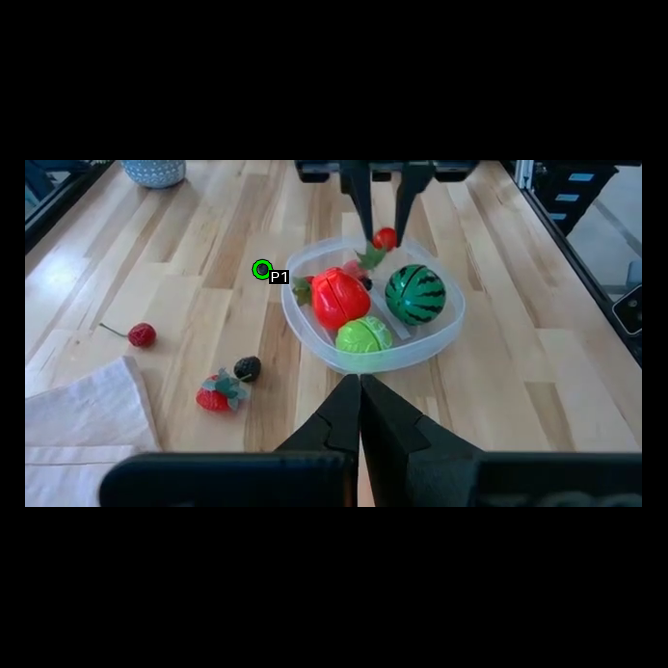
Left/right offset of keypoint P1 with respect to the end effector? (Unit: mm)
104 millimeters left, approximately.
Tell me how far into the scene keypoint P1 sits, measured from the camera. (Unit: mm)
Roughly 394 millimeters from the viewpoint.
